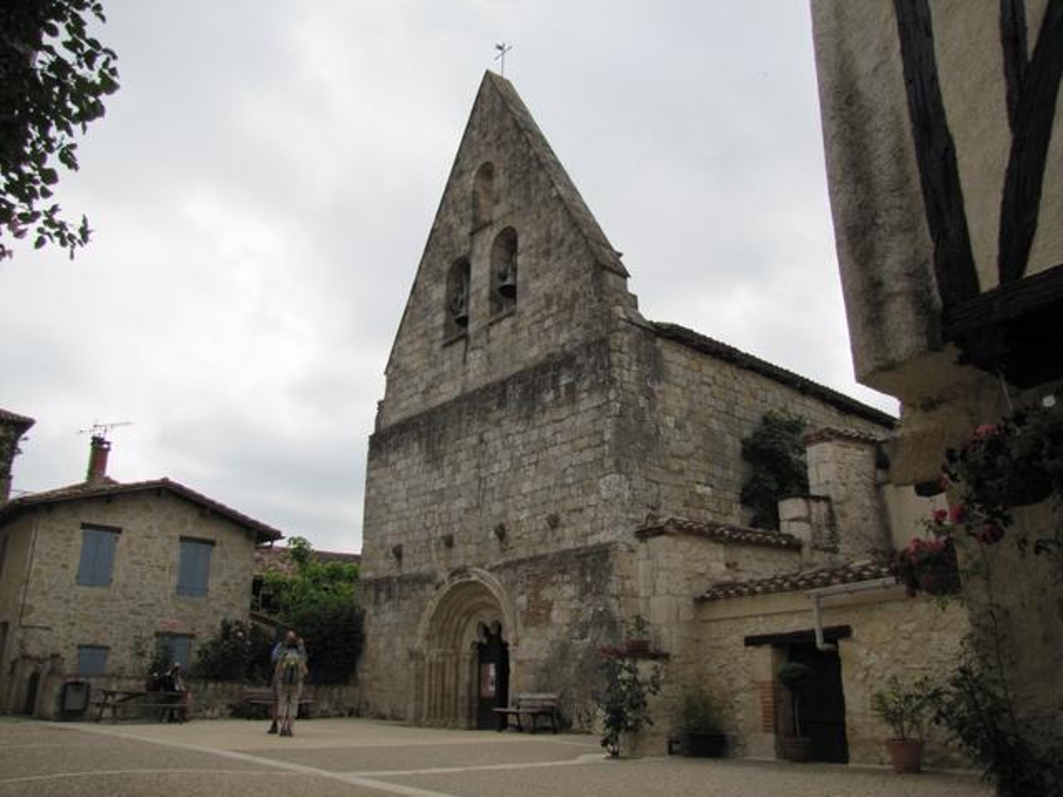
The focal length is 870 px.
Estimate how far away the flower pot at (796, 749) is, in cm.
875.8
